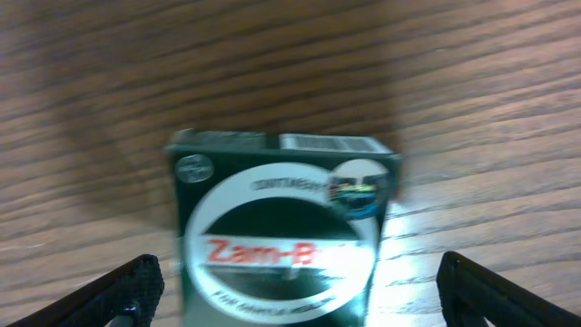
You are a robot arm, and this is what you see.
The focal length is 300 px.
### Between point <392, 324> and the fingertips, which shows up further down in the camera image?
point <392, 324>

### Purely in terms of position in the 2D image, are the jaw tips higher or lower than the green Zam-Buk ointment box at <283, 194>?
lower

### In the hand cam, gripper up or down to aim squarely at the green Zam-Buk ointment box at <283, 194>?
up

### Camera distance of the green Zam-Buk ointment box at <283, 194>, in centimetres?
7.9

